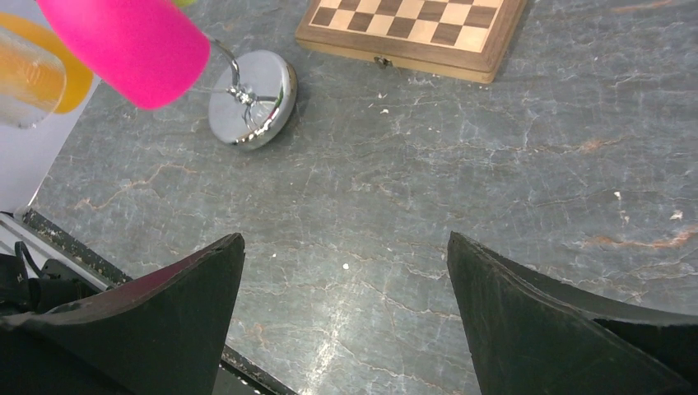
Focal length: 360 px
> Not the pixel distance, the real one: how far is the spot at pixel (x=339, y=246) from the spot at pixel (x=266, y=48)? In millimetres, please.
around 350 millimetres
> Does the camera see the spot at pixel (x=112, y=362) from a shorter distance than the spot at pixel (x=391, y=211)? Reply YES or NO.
YES
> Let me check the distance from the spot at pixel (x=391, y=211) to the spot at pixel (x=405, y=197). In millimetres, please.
around 24 millimetres
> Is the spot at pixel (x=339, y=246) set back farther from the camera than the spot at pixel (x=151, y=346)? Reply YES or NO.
YES
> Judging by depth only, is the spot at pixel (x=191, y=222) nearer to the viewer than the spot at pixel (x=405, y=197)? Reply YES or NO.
NO
